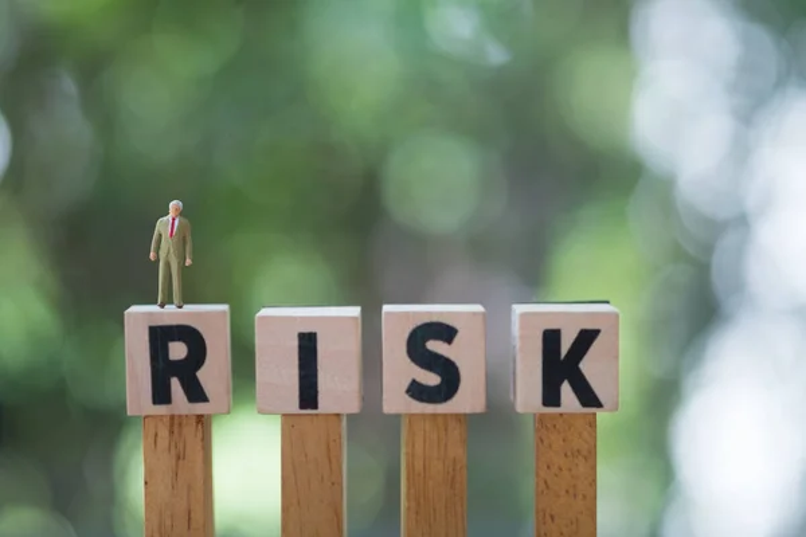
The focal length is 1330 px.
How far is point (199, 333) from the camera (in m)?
0.246
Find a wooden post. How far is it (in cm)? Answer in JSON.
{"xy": [313, 475], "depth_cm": 25.1}
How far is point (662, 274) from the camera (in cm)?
31.7
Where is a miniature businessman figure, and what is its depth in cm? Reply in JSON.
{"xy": [172, 251], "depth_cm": 25.3}
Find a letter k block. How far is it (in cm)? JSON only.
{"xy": [566, 357], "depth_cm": 24.6}
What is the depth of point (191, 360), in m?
0.247
